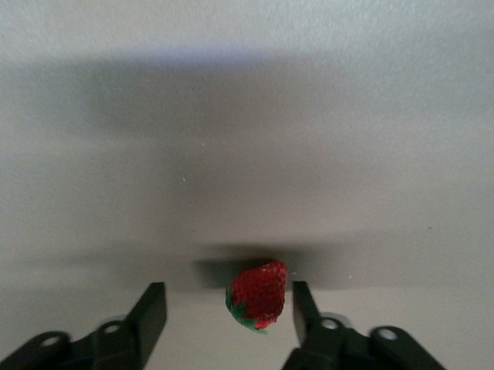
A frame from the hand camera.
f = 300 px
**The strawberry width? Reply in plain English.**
Looks like 2.7 cm.

